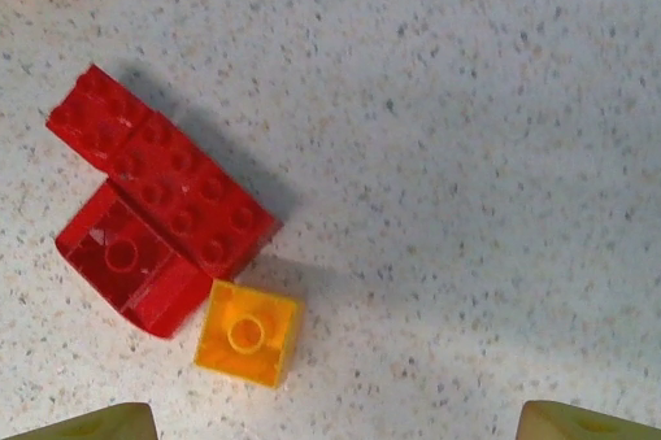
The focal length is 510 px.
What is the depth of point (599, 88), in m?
0.193
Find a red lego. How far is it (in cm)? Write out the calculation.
Pixel: (131, 266)
Opposite edges: (78, 213), (186, 316)
Size in pixels = √((186 − 78)² + (316 − 213)²) = 149 px
Real size ≈ 5.7 cm
Distance from the camera = focal length × real size / size in pixels = 510 × 5.7 / 149 = 19.5 cm
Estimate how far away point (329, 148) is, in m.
0.204
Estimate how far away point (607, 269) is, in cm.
18.7
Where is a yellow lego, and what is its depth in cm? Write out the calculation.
Pixel: (249, 332)
Opposite edges: (205, 324), (294, 346)
Size in pixels = √((294 − 205)² + (346 − 324)²) = 92 px
Real size ≈ 3.2 cm
Distance from the camera = focal length × real size / size in pixels = 510 × 3.2 / 92 = 17.7 cm
